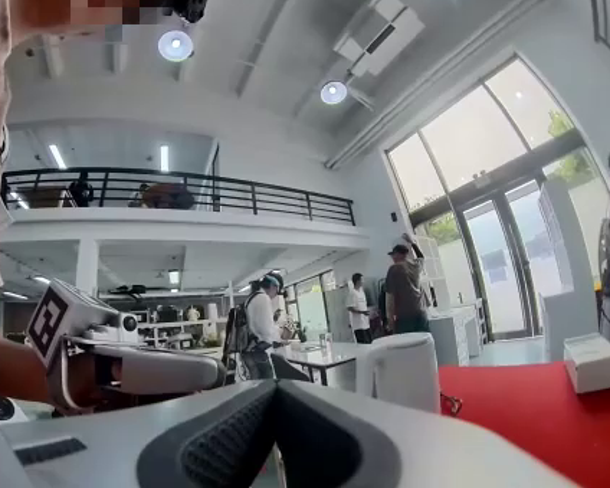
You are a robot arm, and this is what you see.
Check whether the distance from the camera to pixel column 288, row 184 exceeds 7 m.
Nope

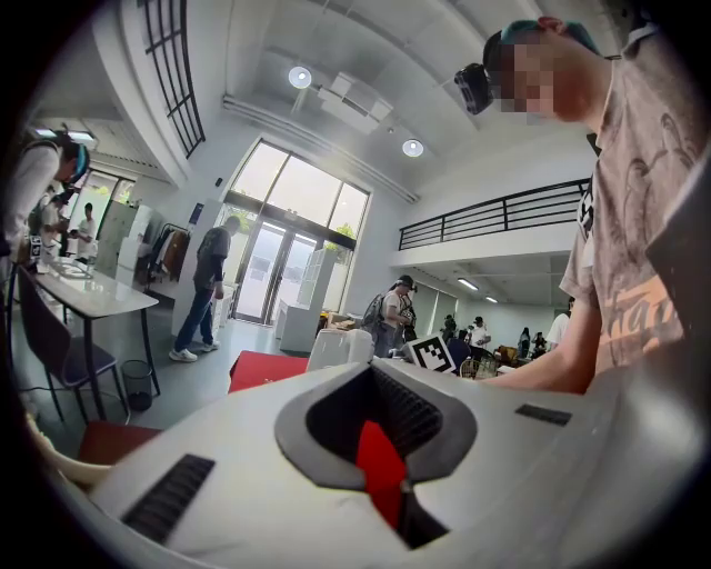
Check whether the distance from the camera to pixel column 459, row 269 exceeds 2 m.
Yep

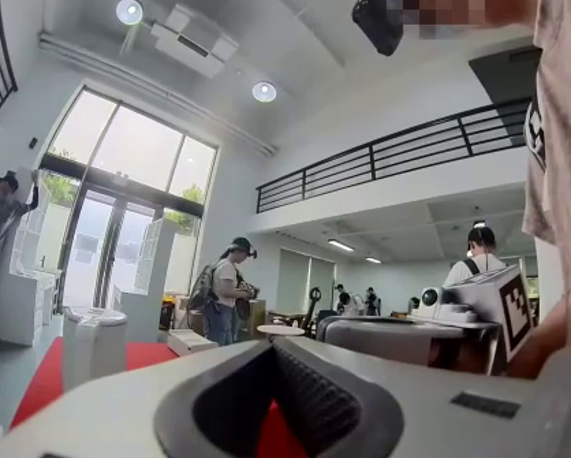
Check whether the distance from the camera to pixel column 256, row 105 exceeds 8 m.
Nope

